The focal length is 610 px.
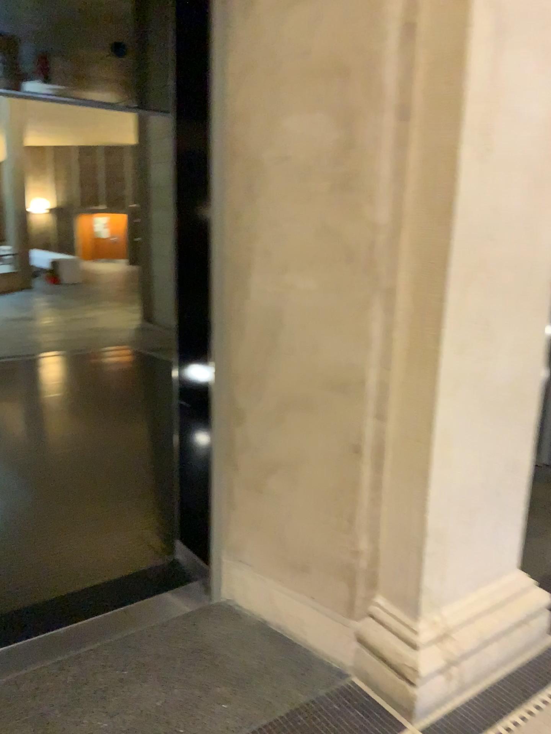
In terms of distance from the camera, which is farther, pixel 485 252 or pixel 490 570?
pixel 490 570

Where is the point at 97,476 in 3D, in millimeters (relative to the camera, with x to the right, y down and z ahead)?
(-1063, 704, 3688)

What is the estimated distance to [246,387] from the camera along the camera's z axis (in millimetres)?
2172

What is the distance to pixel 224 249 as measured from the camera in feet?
6.93

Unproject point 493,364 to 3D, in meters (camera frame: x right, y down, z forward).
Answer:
(0.65, 0.02, 1.81)

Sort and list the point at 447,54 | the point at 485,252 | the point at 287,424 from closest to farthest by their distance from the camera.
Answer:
the point at 447,54
the point at 485,252
the point at 287,424

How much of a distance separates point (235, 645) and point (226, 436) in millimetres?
737

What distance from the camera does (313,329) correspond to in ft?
6.40

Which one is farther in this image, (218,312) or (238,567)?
(238,567)

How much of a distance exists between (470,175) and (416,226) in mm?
211

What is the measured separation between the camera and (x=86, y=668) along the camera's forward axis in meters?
2.05

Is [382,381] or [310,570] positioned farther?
[310,570]

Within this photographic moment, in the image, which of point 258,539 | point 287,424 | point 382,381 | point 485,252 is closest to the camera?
point 485,252

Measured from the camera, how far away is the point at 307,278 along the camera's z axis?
1936mm

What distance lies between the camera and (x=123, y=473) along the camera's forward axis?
12.4 feet

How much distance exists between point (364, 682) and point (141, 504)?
1674mm

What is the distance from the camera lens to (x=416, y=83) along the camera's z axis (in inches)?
65.1

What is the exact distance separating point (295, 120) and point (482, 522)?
4.70 ft

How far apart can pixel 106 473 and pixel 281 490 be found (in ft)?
6.32

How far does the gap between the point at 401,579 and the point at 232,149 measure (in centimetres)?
151

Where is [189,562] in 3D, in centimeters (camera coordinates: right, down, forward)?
(-37, 88, 264)

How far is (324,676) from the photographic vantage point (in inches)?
80.6

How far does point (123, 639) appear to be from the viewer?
2.19 meters
